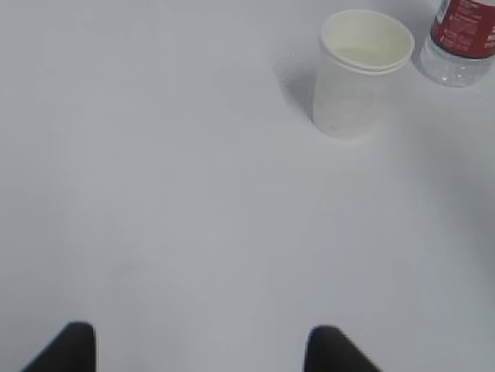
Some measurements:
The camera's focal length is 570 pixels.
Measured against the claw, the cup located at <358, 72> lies right.
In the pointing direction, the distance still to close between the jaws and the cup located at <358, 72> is 0.328 meters.
